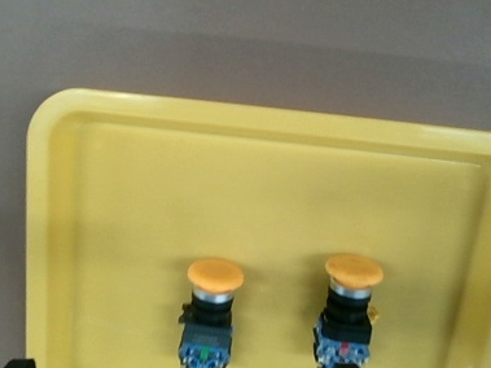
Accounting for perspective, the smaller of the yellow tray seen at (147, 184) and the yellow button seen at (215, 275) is the yellow button.
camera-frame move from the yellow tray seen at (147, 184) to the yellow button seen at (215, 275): 4.8 cm right, 6.2 cm down and 1.0 cm back
